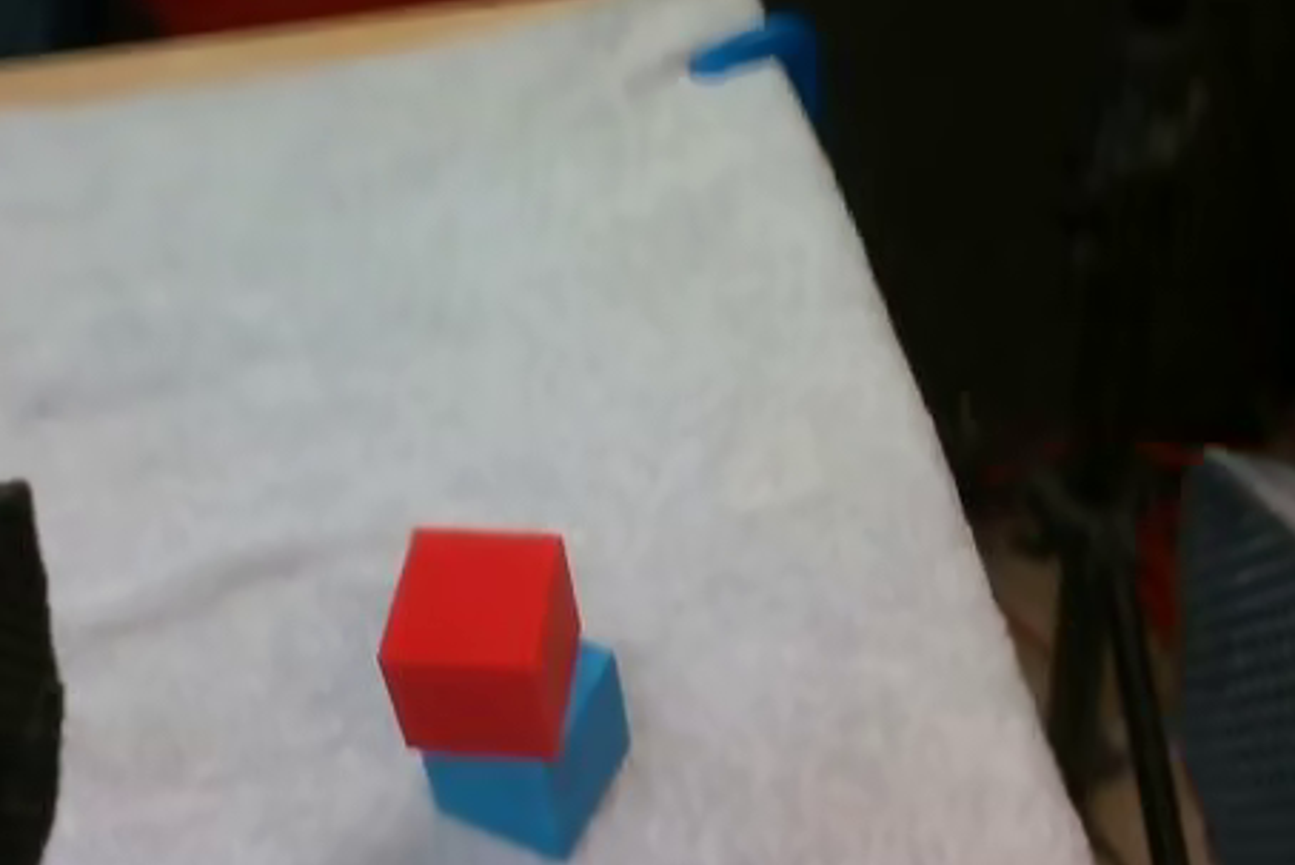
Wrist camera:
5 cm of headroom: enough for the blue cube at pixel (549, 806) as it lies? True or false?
true
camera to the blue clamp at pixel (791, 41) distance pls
73.0 cm
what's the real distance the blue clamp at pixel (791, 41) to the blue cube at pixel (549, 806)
38.2 cm
